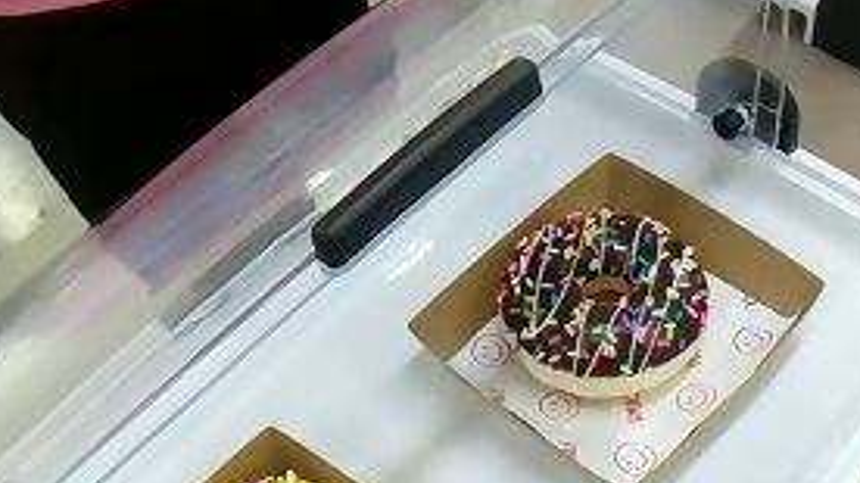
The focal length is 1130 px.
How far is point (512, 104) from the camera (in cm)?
34.1
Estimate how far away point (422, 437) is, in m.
0.502
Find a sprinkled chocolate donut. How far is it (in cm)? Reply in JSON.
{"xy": [599, 288], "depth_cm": 48.8}
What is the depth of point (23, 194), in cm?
191.6
